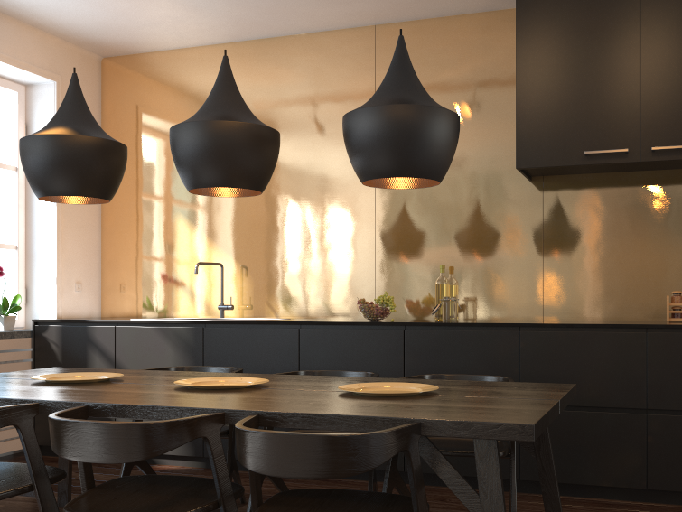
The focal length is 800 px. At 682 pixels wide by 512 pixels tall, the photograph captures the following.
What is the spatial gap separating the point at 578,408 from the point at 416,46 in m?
2.51

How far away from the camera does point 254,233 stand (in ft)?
18.0

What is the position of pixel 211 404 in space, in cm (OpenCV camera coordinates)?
(-40, 46, 249)

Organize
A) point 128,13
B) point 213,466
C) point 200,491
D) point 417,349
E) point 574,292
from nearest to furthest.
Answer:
1. point 213,466
2. point 200,491
3. point 417,349
4. point 574,292
5. point 128,13

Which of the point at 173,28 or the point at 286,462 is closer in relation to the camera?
the point at 286,462

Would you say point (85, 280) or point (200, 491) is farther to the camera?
point (85, 280)

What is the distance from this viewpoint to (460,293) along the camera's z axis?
4.93m

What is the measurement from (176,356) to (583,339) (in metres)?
2.40

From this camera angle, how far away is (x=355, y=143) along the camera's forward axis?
2709 millimetres

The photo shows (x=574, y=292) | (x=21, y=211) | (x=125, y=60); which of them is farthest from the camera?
(x=125, y=60)

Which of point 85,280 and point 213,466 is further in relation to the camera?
point 85,280

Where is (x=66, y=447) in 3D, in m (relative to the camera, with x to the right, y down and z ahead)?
(-0.77, 0.54, 2.25)

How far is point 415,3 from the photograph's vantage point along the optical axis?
15.9ft

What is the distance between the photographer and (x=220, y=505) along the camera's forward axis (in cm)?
235

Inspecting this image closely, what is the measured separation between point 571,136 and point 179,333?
8.34ft

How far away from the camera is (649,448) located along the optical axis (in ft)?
12.5

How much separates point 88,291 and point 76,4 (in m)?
1.96

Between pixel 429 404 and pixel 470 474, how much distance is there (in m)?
1.87

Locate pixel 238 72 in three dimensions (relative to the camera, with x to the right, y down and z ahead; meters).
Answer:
(-0.70, -1.25, 5.61)

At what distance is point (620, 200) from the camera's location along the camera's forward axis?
4605 millimetres

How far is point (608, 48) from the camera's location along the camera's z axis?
4222 mm

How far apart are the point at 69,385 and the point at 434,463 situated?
159 centimetres

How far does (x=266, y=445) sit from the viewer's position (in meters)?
2.00
